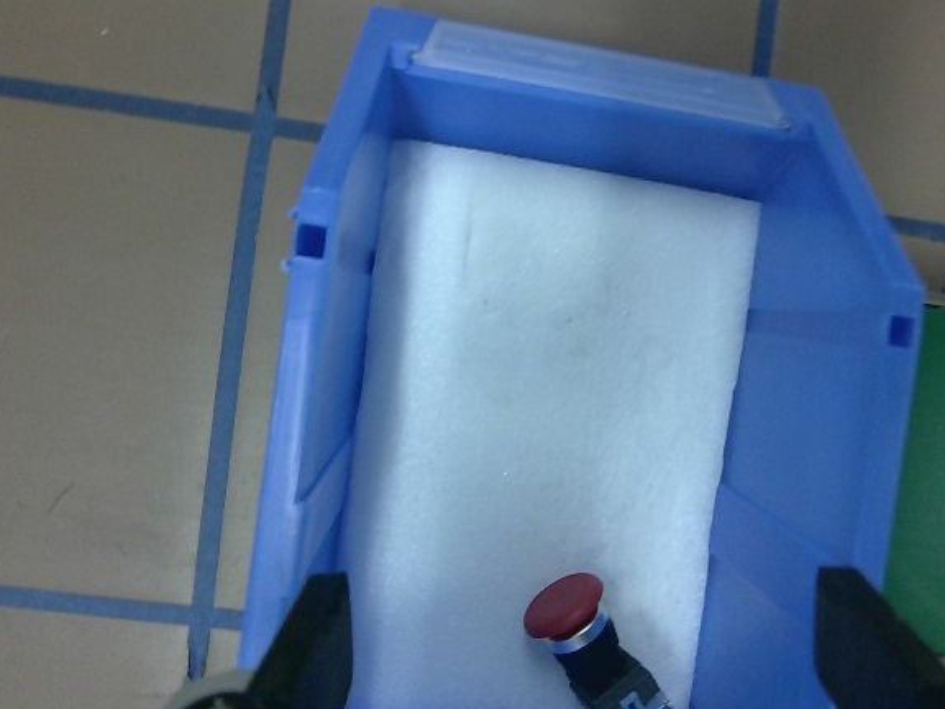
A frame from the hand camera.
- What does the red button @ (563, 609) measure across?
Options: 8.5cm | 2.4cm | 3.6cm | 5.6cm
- 3.6cm
